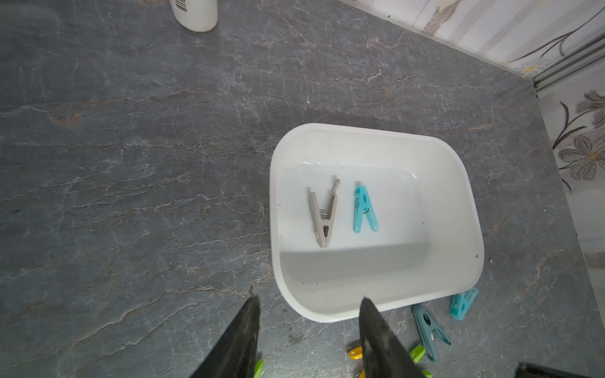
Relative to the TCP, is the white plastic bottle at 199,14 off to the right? no
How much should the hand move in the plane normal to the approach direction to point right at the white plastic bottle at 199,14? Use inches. left: 5 inches / up: 6 inches
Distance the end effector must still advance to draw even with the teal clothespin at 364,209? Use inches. 6 inches
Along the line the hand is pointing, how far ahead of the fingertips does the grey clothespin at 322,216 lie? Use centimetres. 14 centimetres
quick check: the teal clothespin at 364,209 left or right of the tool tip right
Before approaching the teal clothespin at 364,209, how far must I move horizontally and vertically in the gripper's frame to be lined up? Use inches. right: 3 inches / down: 2 inches
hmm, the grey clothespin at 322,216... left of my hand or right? right
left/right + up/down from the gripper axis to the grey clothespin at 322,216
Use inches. right: 1 inch / down: 2 inches
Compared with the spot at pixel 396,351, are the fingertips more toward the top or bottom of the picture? top
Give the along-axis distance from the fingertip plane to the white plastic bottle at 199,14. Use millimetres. 230 millimetres
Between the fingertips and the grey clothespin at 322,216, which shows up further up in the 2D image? the grey clothespin at 322,216
